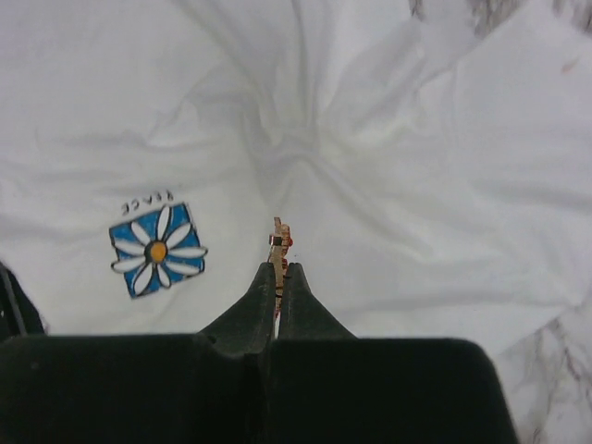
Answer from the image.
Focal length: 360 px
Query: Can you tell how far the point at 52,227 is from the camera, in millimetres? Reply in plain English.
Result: Measured from the camera, the point at 52,227 is 330 mm away.
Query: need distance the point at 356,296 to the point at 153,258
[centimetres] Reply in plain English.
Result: Measured in 3D, the distance from the point at 356,296 to the point at 153,258 is 18.5 cm.
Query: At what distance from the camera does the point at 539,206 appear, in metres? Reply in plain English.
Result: From the viewpoint of this photo, the point at 539,206 is 0.296 m away.
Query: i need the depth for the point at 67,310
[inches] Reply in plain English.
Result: The point at 67,310 is at a depth of 12.8 in.
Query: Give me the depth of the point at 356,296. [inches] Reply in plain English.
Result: The estimated depth of the point at 356,296 from the camera is 11.9 in.
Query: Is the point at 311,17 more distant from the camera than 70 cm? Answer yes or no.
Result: no
